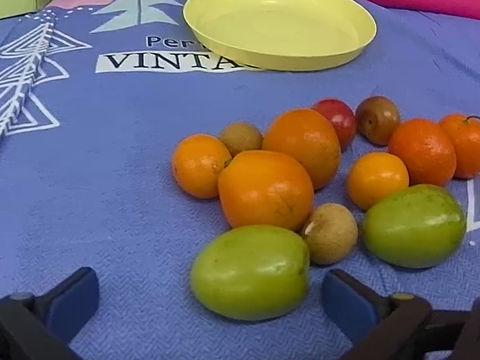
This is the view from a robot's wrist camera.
Query: Does a push to the right in the image carry the green fruit located at column 251, row 272 toward or away from the small brown fruit located at column 330, row 234?
Result: Toward.
Query: Spin the picture a full turn in its own plane. Which side of the small brown fruit located at column 330, row 234 is the green fruit located at column 251, row 272 on then, left or right?
Result: Left.
